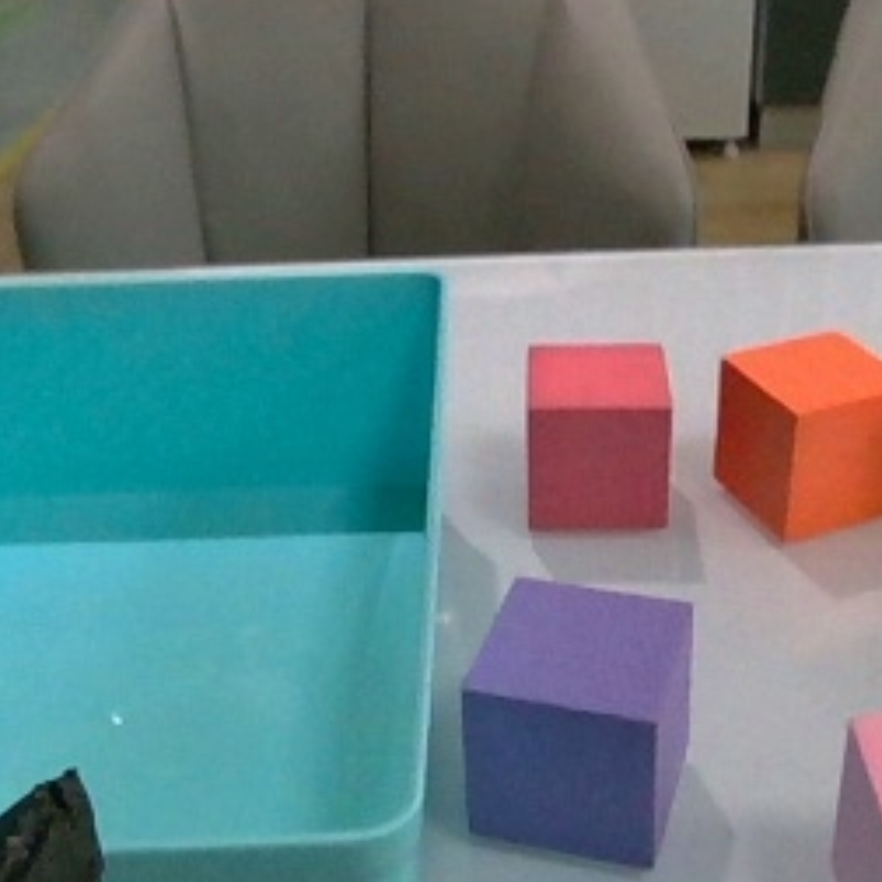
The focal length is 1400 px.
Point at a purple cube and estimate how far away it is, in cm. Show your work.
Location: (575, 691)
Edges: (554, 849), (594, 590)
Size in pixels = √((594 − 554)² + (849 − 590)²) = 262 px
True size ≈ 8.0 cm
Depth = focal length × true size ÷ size in pixels = 1400 × 8.0 ÷ 262 = 42.7 cm
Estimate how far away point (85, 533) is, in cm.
59.1
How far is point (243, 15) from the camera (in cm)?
101.2
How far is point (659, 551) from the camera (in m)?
0.577
